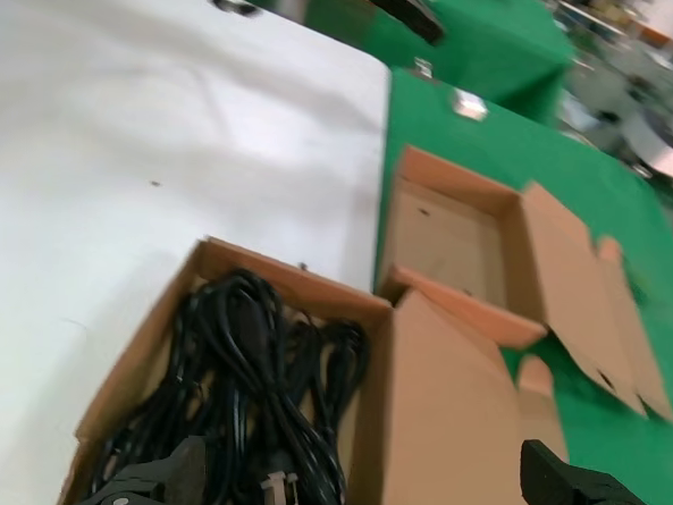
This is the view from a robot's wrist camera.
Depth of point x=324, y=407 from the viewer?
36.3 cm
Would you say point x=430, y=25 sits under 100 cm away from the camera? (Y/N)
Y
Given point x=407, y=407 and point x=165, y=439, return the one farther from the camera.
Point x=407, y=407
Can you estimate how far point x=407, y=407 is from point x=245, y=318?
15.0 cm
Is point x=498, y=114 out past 160 cm from the camera? (Y/N)
N
How far away from the viewer does point x=642, y=120 sit?
287.8 cm
